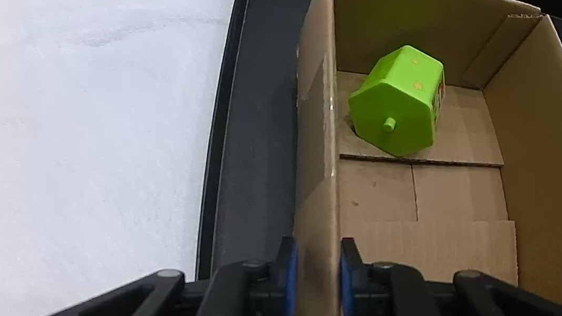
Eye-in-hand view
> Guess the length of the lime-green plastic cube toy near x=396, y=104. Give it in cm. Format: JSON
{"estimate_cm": 6.4}
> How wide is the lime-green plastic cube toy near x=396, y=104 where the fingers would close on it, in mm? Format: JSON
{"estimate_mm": 45}
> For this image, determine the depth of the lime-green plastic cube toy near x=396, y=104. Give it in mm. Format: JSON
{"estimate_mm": 215}
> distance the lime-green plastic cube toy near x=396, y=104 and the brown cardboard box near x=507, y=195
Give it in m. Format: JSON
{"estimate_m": 0.109}
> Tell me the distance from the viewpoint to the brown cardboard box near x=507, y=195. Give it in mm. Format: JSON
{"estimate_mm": 248}
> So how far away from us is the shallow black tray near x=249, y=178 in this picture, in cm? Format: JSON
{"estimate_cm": 23.6}
